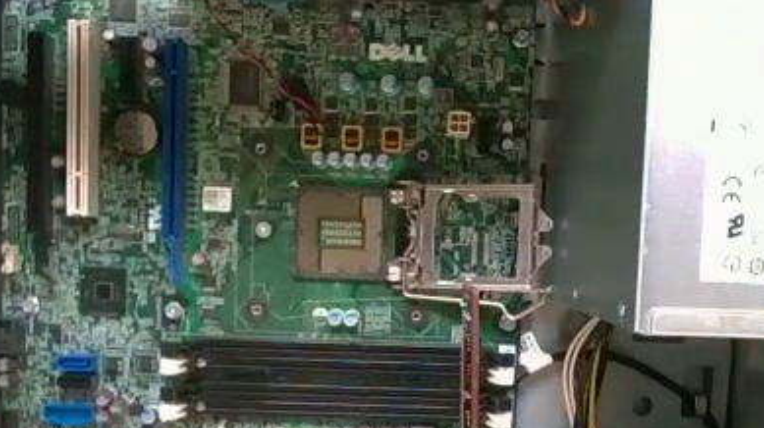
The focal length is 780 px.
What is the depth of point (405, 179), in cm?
36.2
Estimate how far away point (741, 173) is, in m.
0.224
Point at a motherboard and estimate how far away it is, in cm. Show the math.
Position in the image: (262, 189)
Edges: (2, 211), (538, 222)
Size in pixels = sqrt((538 - 2)**2 + (222 - 211)**2) = 536 px
True size ~ 24.7 cm
Distance from the camera = focal length * true size / size in pixels = 780 * 24.7 / 536 = 35.9 cm
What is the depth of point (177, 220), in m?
0.353
